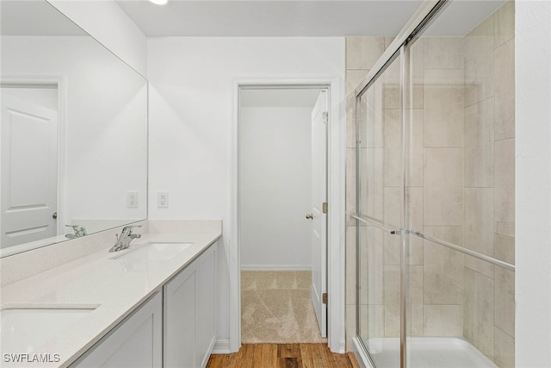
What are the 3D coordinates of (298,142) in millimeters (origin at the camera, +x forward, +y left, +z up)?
(4418, -331, 599)

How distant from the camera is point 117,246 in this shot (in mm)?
1823

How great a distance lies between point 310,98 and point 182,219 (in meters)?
2.53

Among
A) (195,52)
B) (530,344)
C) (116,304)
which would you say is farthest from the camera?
(195,52)

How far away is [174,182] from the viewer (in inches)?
93.4

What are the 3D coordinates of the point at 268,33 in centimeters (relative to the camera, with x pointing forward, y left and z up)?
(228, 5, 113)

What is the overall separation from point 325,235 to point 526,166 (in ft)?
6.67

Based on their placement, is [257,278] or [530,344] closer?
[530,344]

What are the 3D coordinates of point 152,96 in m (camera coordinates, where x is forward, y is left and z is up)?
(2.37, 0.95, 0.68)

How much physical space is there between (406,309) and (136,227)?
5.93ft

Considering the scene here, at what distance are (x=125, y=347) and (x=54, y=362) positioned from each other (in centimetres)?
34

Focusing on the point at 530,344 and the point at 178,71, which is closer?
the point at 530,344

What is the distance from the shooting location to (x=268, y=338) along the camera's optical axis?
2.46 meters

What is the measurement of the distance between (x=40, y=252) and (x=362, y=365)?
1960mm

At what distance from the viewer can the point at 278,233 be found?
446cm

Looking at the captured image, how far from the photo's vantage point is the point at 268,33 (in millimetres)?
2277

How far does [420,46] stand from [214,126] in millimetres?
1509

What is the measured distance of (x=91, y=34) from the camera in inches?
68.2

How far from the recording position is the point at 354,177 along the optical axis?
2312mm

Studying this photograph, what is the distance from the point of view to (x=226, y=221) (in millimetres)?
2350

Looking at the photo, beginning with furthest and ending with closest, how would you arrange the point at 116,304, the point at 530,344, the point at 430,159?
the point at 430,159 > the point at 116,304 > the point at 530,344

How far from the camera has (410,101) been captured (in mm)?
1434

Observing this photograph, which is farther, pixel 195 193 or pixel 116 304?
pixel 195 193
